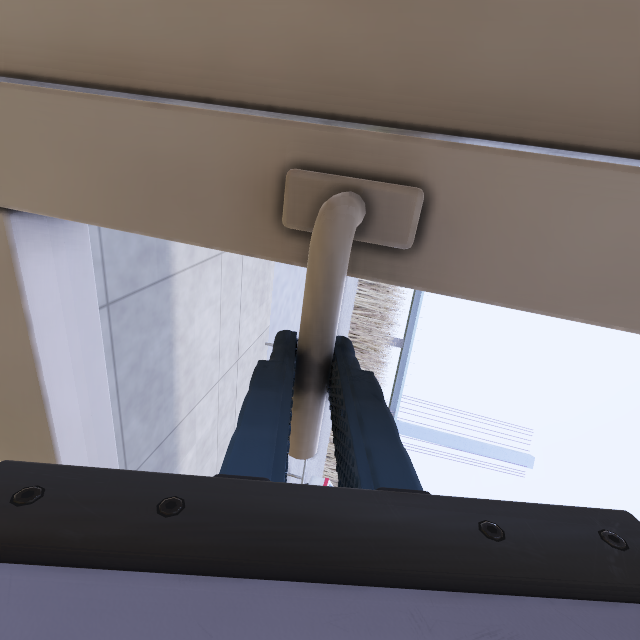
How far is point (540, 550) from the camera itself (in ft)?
0.217

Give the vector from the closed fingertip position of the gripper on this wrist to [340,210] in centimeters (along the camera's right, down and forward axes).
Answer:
(1.3, -6.4, -5.3)

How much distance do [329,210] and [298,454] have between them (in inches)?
4.93

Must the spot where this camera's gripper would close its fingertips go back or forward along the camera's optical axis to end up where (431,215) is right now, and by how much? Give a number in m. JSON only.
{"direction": "back", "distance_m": 0.020}

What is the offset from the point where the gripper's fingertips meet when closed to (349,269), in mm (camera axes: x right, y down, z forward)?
(21, -47, 1)

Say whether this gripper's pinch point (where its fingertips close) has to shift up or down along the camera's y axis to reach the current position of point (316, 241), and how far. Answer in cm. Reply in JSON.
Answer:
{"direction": "up", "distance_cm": 5.1}

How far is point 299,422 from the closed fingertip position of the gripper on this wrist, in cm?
3.9

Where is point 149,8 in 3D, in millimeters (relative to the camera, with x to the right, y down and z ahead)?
(-93, -170, 203)

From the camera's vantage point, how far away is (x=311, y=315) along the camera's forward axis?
0.165 m

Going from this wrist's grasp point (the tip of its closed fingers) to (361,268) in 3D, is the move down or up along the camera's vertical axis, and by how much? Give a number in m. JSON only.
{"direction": "up", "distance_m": 0.047}

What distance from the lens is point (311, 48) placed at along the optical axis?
7.56 inches

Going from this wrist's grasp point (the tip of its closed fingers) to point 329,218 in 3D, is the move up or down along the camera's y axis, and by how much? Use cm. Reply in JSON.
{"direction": "up", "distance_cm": 6.0}

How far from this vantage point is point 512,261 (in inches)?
7.35

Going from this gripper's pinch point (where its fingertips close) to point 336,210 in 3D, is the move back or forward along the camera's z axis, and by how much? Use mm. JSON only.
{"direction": "back", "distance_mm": 54}

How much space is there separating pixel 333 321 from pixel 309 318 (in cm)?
1.1

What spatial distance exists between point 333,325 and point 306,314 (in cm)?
1.3

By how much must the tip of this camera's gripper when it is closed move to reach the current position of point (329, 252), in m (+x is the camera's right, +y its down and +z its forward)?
(0.008, -0.046, -0.055)

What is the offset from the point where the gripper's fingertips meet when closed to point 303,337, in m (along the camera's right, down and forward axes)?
(-0.003, -0.010, -0.036)

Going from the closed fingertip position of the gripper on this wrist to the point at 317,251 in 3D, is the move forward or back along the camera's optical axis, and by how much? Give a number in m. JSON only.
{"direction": "back", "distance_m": 0.054}

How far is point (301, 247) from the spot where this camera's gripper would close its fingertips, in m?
0.060
